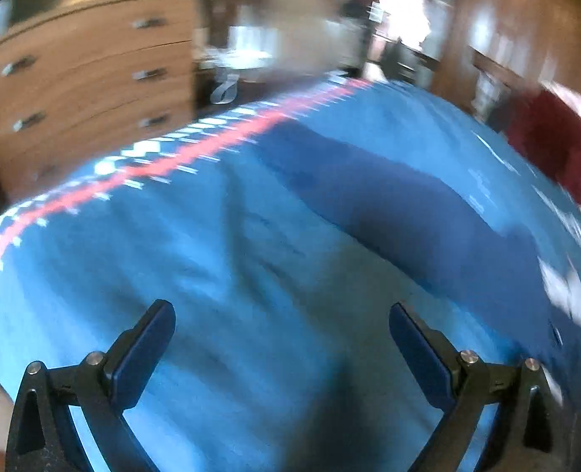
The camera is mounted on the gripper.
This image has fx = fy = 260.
Tell me which of the spot at (446, 406) and the spot at (281, 82) sits nearer to the lens.
(1) the spot at (281, 82)
(2) the spot at (446, 406)
2
Tell me which of the spot at (124, 256) and the spot at (368, 285) sits nearer to the lens.
(1) the spot at (368, 285)
(2) the spot at (124, 256)
2
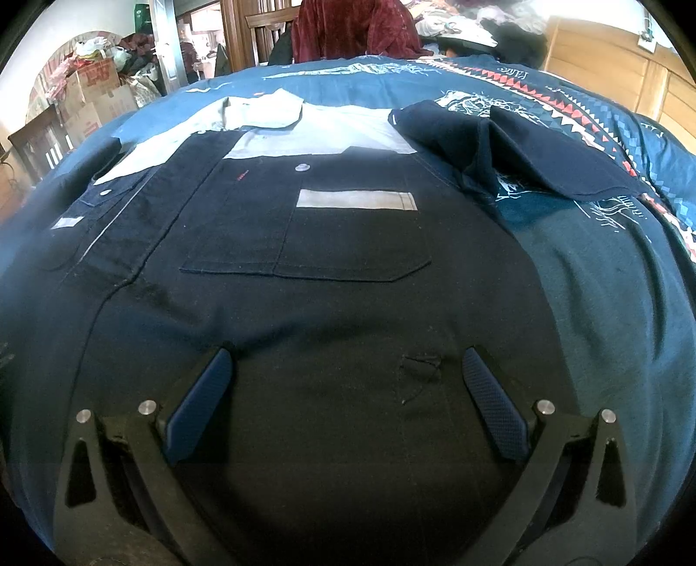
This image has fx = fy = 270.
Tell me which of the spot at (475, 223) and the spot at (488, 303) sits nearer to the lens.
(1) the spot at (488, 303)
(2) the spot at (475, 223)
1
Tell me which of the spot at (269, 291) and the spot at (470, 127) sits nearer to the lens.
(1) the spot at (470, 127)
(2) the spot at (269, 291)
2
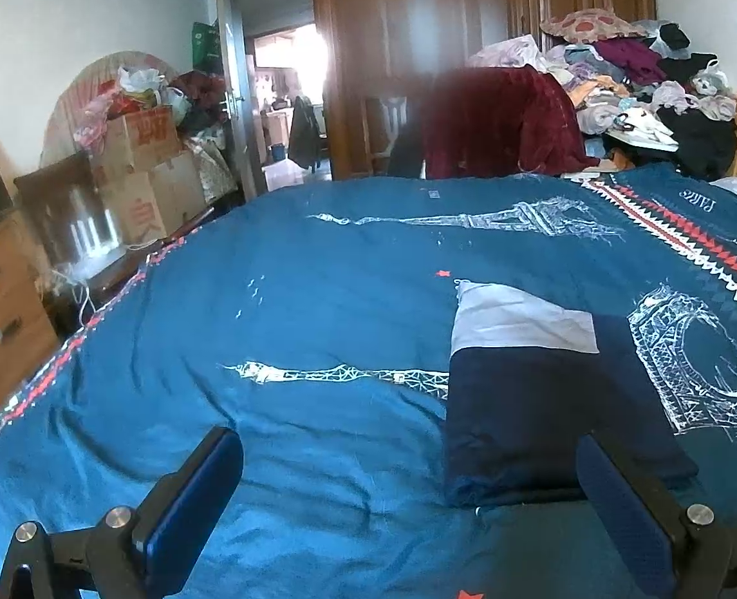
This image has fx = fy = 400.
Tell me which of the spot at (691, 174) and the spot at (151, 107) sits nearer to the lens.
(1) the spot at (151, 107)
(2) the spot at (691, 174)
2
